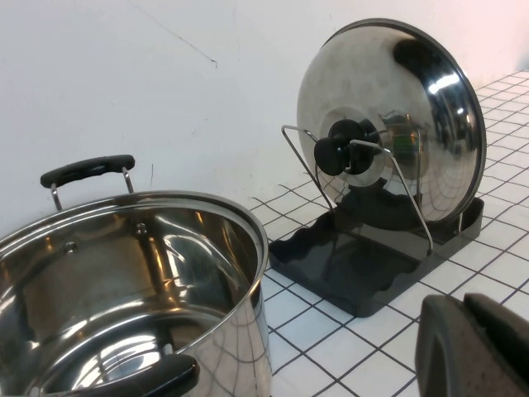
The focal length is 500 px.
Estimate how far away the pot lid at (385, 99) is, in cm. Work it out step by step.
Real size ≈ 20.6 cm
Endpoints: (369, 20), (412, 229)
Size in the image = sqrt((412 - 369)^2 + (229 - 20)^2) = 213 px
Depth = focal length * real size / size in the image = 500 * 20.6 / 213 = 48.4 cm
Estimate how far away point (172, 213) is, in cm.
44.8
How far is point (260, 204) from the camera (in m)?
0.697
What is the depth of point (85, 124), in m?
0.535
